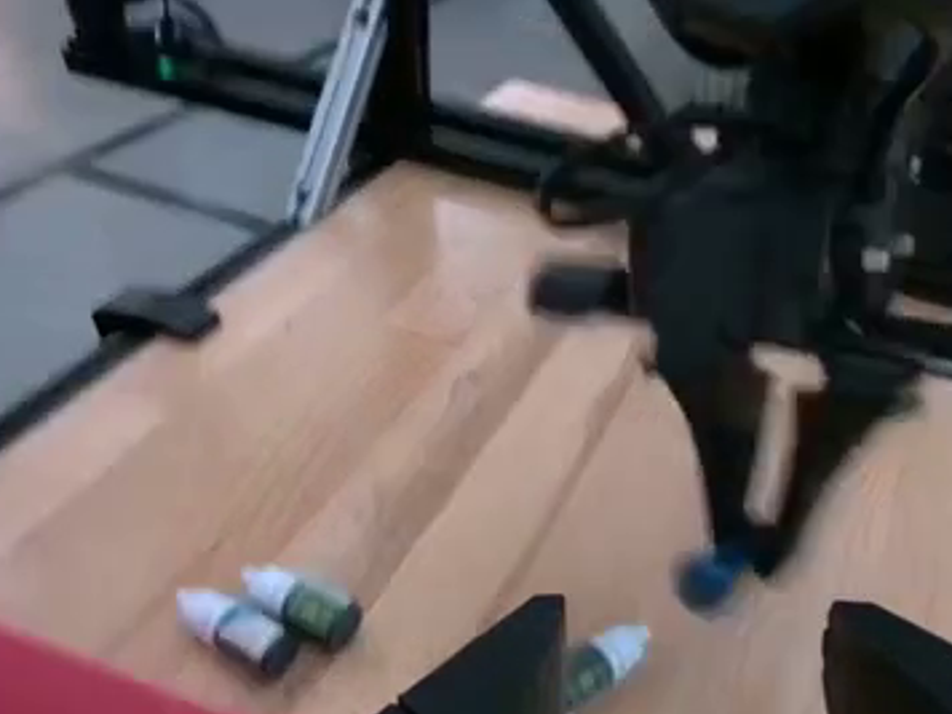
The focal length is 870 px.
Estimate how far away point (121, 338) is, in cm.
43.2
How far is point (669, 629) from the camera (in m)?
0.338
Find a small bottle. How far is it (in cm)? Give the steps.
Position in the image: (233, 627)
Edges: (178, 594), (292, 663)
Size in pixels = √((292 - 178)² + (663 - 594)²) = 133 px
Actual size ≈ 4.9 cm
Distance = focal length × actual size / size in pixels = 870 × 4.9 / 133 = 32.1 cm
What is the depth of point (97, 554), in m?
0.334
